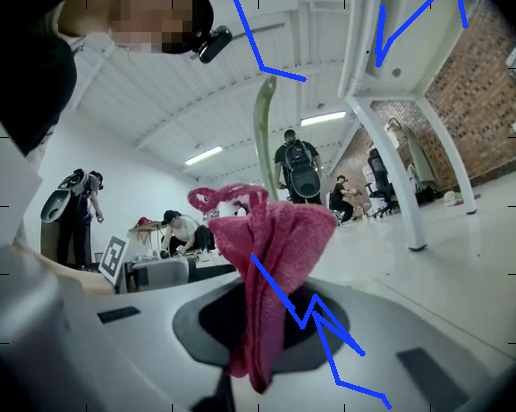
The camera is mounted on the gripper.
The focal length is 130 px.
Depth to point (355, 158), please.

3.71m.

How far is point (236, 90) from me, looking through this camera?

2.03m.

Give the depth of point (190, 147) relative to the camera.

3.48m.

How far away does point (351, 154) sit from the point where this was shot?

3.85m.

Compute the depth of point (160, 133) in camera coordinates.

2.51m.

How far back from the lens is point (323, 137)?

4.11m.

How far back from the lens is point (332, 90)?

2.30m.

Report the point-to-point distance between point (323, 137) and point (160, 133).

4.86m.

